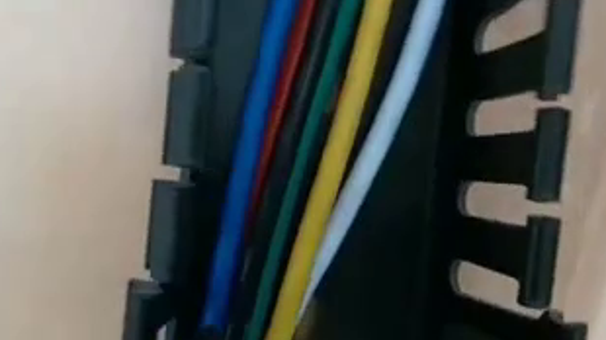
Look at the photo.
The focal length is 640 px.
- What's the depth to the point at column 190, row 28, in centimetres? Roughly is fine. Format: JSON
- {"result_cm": 9}
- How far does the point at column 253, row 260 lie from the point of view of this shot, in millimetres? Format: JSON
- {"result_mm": 102}
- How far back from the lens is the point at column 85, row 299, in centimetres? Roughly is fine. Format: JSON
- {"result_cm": 13}
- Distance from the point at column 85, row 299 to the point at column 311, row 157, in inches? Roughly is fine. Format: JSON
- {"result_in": 2}
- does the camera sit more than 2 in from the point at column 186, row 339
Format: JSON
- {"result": true}
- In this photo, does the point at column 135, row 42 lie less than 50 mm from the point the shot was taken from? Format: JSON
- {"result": false}
